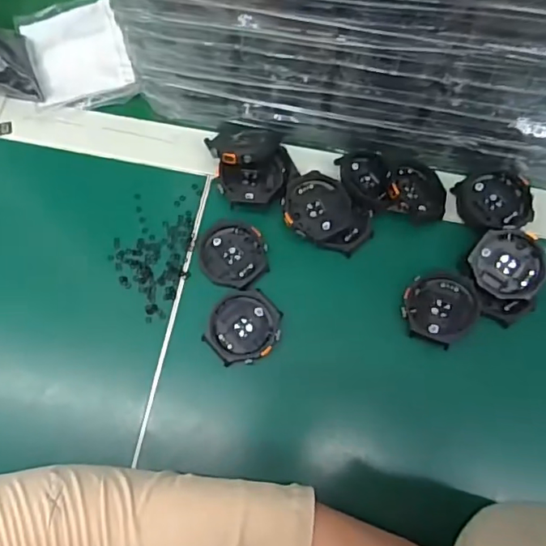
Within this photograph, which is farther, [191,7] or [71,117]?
[71,117]

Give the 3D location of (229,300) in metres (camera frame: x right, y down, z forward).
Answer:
(-0.032, 0.020, 0.372)

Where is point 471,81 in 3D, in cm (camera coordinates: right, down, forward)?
(12.5, -12.1, 33.2)

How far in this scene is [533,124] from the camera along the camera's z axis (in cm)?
36.0

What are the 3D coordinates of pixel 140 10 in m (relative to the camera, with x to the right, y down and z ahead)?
(-0.085, -0.169, 0.325)

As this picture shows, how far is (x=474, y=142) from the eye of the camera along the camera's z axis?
38.5 cm

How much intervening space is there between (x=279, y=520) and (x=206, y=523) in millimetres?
40

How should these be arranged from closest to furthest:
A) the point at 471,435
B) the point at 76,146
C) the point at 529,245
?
1. the point at 529,245
2. the point at 76,146
3. the point at 471,435

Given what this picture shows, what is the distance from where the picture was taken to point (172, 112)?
414 millimetres

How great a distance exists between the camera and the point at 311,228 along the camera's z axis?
383 millimetres

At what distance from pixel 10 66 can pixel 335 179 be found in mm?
270

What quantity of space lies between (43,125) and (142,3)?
15.0 centimetres

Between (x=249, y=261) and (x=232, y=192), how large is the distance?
5.3 centimetres

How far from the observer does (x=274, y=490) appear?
0.293 m

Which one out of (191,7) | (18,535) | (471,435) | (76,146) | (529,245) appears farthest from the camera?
(471,435)

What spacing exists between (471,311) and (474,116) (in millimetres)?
137

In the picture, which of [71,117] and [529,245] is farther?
[71,117]

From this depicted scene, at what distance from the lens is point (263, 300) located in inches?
14.35

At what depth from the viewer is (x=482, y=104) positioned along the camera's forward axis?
36.4 cm

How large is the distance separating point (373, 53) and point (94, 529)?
32.1 centimetres

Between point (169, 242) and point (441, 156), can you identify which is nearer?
point (169, 242)

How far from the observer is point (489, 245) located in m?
0.380

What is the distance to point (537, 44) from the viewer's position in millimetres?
304
